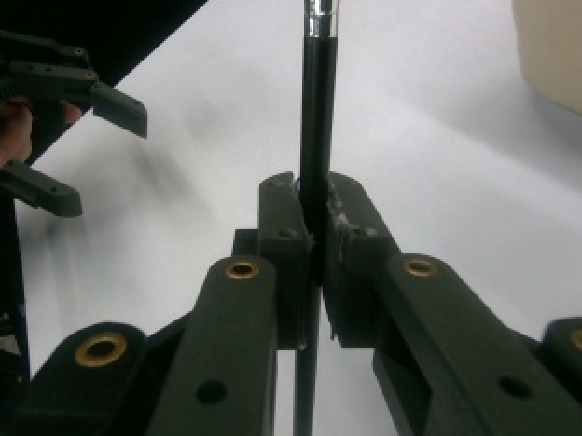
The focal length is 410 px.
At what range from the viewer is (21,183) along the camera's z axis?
8.11 inches

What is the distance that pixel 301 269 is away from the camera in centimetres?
8.2

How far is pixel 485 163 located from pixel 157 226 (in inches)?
8.06

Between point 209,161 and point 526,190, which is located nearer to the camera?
point 526,190

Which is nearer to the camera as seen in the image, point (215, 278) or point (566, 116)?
point (215, 278)

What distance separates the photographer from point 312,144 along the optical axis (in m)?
0.09

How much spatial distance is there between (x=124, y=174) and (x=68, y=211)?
13.0 centimetres

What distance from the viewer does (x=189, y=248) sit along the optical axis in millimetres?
248

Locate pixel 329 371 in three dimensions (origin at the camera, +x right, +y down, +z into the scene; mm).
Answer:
(15, 62, 164)

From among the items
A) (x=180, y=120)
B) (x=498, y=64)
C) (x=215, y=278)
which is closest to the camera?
(x=215, y=278)

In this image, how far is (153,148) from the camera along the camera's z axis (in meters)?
0.34

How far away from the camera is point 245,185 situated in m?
0.26

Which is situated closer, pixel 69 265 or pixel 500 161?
pixel 500 161

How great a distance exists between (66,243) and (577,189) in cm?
34.2

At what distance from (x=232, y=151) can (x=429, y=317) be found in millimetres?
236

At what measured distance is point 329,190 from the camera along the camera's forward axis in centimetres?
10.2

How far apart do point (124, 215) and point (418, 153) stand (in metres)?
0.22

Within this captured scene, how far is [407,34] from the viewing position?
258 mm

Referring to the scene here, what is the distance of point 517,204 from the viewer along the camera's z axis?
0.540 feet

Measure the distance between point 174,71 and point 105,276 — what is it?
8.87 inches

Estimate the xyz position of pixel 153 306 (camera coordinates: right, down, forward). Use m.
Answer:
(-0.081, 0.052, 0.236)

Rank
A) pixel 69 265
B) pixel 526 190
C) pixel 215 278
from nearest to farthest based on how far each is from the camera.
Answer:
1. pixel 215 278
2. pixel 526 190
3. pixel 69 265

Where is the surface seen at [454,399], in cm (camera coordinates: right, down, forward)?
(2.0, 2.3, 5.1)
